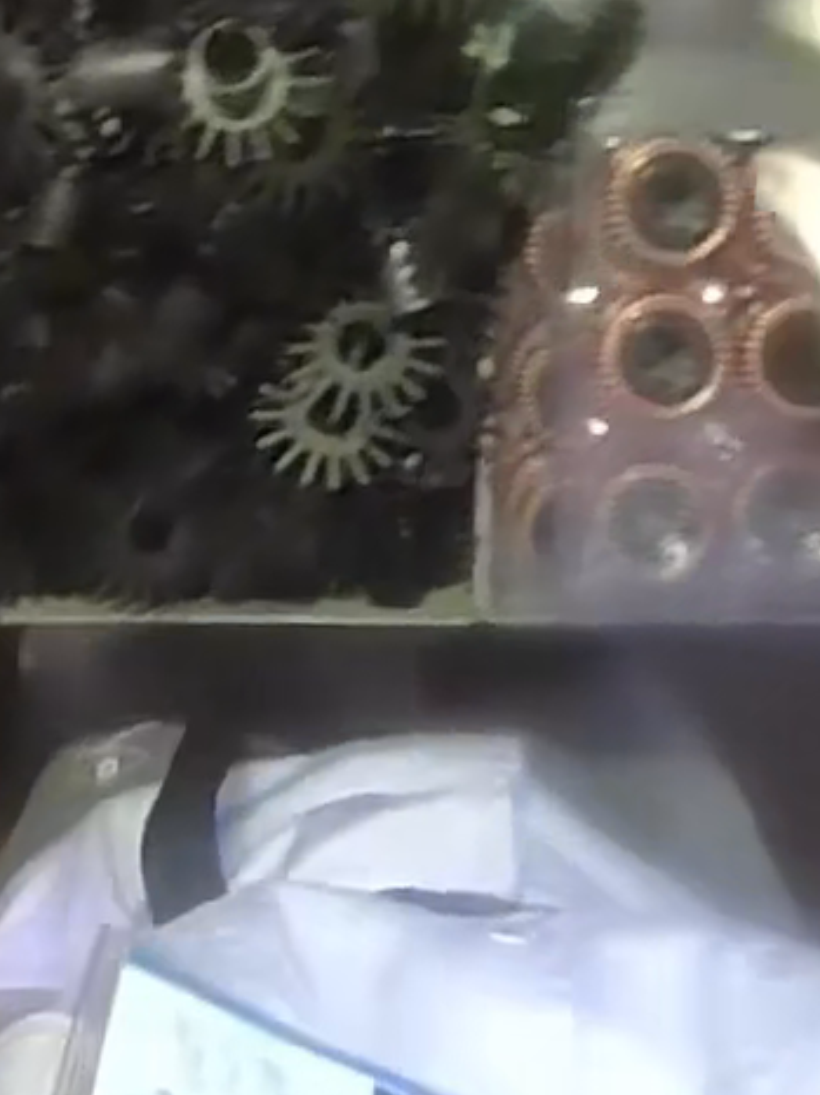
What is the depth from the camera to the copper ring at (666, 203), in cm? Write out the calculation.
Edges: (605, 202), (742, 202)
Real span parallel to the image plane ≈ 4.1 cm
Apparent span = 742 - 605 = 137 px
Focal length ≈ 1590 px
Distance = focal length * real span / apparent span = 1590 * 4.1 / 137 = 47.6 cm
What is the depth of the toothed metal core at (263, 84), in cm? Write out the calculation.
Edges: (178, 83), (331, 83)
Real span parallel to the image plane ≈ 4.3 cm
Apparent span = 331 - 178 = 153 px
Distance = focal length * real span / apparent span = 1590 * 4.3 / 153 = 44.7 cm
